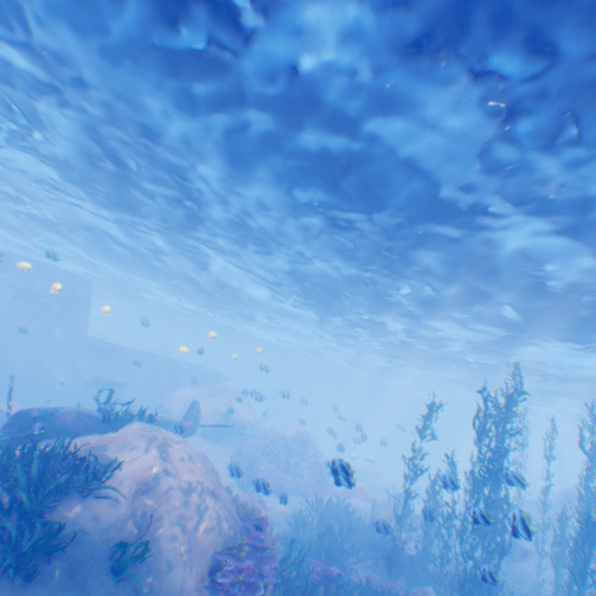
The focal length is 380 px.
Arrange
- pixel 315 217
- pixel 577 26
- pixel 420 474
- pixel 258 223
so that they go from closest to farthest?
pixel 577 26 < pixel 315 217 < pixel 258 223 < pixel 420 474

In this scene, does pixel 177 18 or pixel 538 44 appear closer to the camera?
pixel 538 44

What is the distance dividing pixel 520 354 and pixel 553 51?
23170 millimetres

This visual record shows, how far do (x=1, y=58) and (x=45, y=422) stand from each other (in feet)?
35.2

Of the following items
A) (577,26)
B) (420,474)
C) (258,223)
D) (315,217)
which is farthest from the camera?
(420,474)

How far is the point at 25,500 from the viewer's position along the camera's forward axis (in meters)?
7.14

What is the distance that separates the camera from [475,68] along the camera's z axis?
297 inches

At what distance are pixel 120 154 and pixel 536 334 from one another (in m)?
22.5

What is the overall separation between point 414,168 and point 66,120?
12.0 m

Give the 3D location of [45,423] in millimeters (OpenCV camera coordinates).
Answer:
(-7350, 3680, 11265)

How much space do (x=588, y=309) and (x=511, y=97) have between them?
497 inches

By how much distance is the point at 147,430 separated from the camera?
1097 cm

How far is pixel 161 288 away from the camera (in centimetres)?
3801

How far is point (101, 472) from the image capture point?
346 inches

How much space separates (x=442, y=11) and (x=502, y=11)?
1.00m

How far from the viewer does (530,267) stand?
1417 centimetres

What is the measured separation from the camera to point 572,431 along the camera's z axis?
189ft

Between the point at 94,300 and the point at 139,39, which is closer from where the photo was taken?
the point at 139,39

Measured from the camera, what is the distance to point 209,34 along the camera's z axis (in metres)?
8.66

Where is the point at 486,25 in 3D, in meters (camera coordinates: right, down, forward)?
(3.37, -4.85, 6.75)

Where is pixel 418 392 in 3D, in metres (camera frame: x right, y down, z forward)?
(20.64, 16.15, 63.43)

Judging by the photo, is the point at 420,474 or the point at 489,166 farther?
the point at 420,474

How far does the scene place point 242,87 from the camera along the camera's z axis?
9.83 meters
